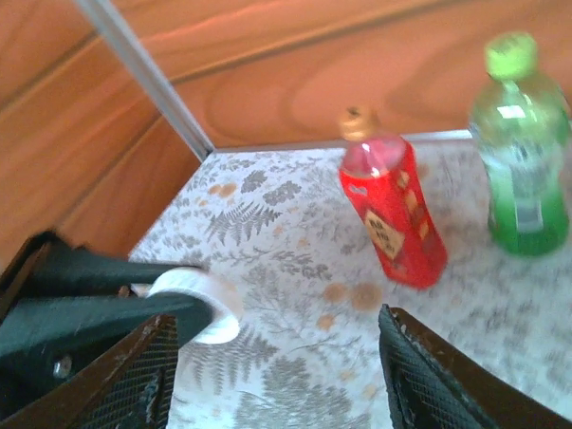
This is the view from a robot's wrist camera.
To come in line with the gripper, should the red bottle at (378,177) be moved right or left in this photo?
Left.
Which side is the green bottle at (520,121) on compared to the red bottle at (378,177) in the image, right or left?
Right.
Determine whether a 150mm forward translation of the gripper moves the fingertips beyond the point level with the green bottle at (520,121). True or false?
False.
